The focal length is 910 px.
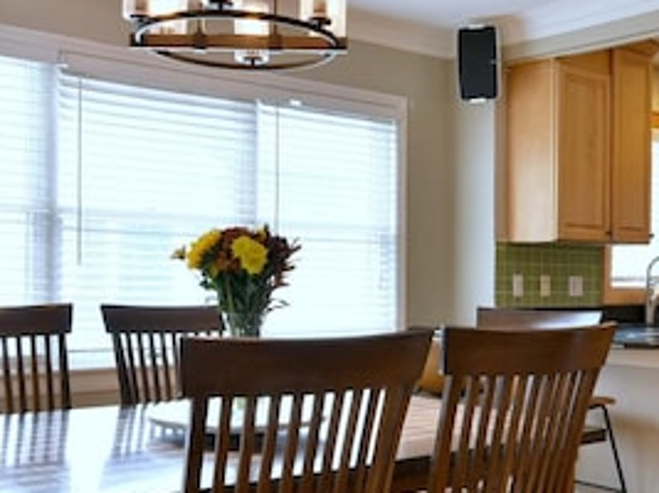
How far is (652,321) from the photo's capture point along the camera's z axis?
17.4 feet

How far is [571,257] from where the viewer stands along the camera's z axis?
506 cm

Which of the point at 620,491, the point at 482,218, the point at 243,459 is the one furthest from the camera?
the point at 482,218

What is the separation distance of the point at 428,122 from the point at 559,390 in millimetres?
3087

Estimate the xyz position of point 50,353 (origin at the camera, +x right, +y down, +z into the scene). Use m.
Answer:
(-0.86, 0.33, 2.80)

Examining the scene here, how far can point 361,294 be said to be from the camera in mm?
4531

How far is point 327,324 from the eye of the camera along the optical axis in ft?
14.5

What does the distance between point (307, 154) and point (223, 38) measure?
182 centimetres

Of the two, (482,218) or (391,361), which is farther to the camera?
(482,218)

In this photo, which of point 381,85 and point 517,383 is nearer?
point 517,383

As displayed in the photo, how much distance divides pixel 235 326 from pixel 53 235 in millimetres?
1566

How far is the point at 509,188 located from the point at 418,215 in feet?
1.60

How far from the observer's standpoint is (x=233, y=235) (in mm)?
2158

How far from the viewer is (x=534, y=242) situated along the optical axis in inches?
185

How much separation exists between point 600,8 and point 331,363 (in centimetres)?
324

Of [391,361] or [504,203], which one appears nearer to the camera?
[391,361]

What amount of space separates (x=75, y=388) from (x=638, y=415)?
7.76ft

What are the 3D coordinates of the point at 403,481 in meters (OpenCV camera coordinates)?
(0.16, 0.52, 1.99)

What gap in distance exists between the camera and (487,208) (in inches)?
186

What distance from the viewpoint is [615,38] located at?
4183 millimetres

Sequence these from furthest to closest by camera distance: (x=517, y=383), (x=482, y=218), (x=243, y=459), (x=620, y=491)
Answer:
(x=482, y=218)
(x=620, y=491)
(x=517, y=383)
(x=243, y=459)

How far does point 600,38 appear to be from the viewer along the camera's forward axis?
13.9 ft

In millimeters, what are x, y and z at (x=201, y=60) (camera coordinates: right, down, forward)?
(-373, -541, 2673)
